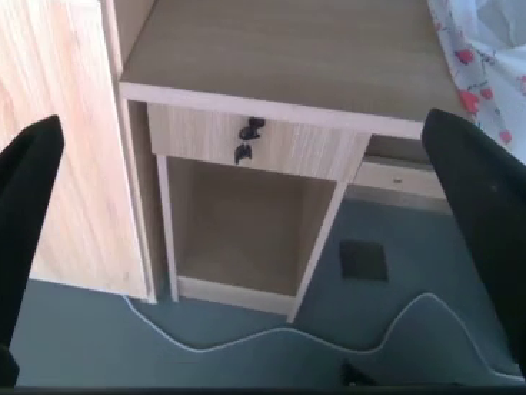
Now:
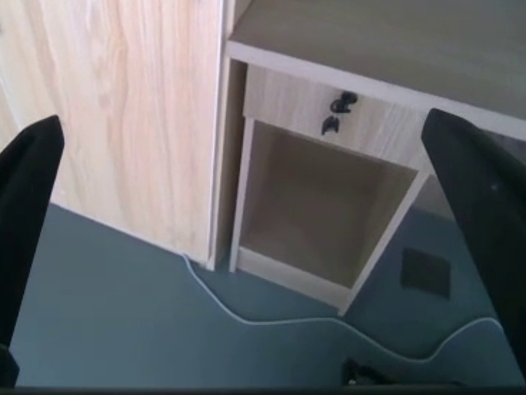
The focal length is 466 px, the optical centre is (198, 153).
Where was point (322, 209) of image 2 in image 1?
[254, 220]
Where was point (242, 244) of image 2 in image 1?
[179, 273]
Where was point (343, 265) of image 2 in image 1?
[284, 275]
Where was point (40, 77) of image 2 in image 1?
out of view
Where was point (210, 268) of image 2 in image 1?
[153, 301]
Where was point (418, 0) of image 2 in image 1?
[309, 8]
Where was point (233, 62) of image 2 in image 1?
[130, 102]
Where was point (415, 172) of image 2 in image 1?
[334, 183]
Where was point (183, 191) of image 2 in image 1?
[106, 235]
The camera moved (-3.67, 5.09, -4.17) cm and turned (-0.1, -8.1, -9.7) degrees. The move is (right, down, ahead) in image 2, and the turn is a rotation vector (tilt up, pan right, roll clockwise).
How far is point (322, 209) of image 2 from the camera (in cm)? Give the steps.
Match in image 1: (254, 220)
Lens distortion: small
Without the rotation = (254, 220) rotated by (0.1, 8.1, 9.7) degrees = (310, 235)
Disparity in y = 235 - 209 = 26 px
Pixels from centre = 235 - 153 = 82 px
Depth = (focal length · move down - pixels from centre · move ahead) / disparity = (466 · 5.09 - 82 · (-4.17)) / 26 = (2371.94 - (-341.94)) / 26 = 2713.88 / 26 = 104.4 cm
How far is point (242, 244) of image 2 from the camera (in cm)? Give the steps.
Match in image 1: (179, 273)
Lens distortion: small
Without the rotation = (179, 273) rotated by (0.1, 8.1, 9.7) degrees = (225, 273)
Disparity in y = 273 - 244 = 29 px
Pixels from centre = 273 - 153 = 120 px
Depth = (focal length · move down - pixels from centre · move ahead) / disparity = (466 · 5.09 - 120 · (-4.17)) / 29 = (2371.94 - (-500.4)) / 29 = 2872.34 / 29 = 99.0 cm
